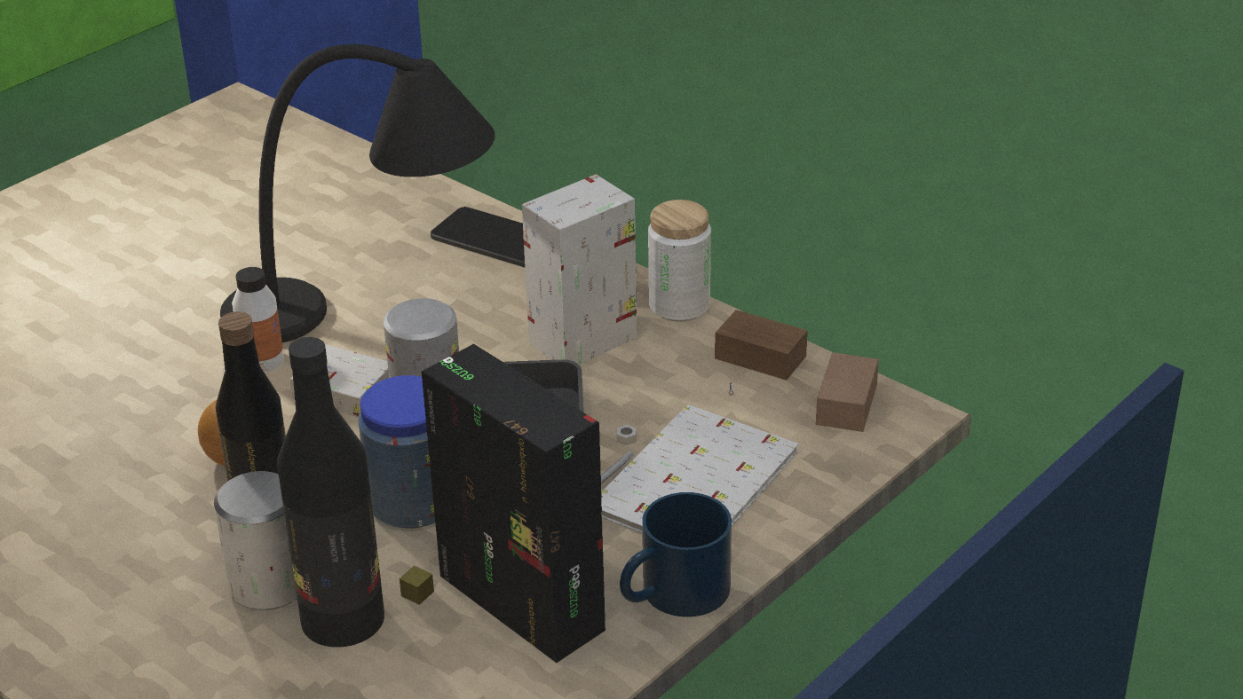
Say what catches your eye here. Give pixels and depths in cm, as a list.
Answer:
- jar (679, 260): 212.5 cm
- bottle (328, 511): 167.4 cm

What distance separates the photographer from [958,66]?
14.491ft

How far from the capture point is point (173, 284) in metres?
2.258

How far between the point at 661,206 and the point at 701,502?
450 millimetres

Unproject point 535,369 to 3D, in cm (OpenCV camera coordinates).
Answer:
(-9.0, 2.1, 206.0)

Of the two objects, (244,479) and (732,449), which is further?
(732,449)

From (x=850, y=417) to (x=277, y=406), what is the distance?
1.897 ft

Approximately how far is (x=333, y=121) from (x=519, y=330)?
1.410 meters

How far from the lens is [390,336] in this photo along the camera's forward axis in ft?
6.511

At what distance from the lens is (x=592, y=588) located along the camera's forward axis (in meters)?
1.733

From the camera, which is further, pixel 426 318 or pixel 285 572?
pixel 426 318

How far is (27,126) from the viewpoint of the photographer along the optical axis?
4.259 metres

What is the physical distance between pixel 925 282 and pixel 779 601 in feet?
3.071

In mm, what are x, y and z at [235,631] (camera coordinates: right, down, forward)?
(-349, 255, 1783)

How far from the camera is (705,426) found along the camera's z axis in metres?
2.006

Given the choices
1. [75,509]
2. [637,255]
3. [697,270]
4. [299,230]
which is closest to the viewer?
[75,509]

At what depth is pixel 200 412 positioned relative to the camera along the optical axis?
2.056 m

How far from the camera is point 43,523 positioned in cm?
191.2
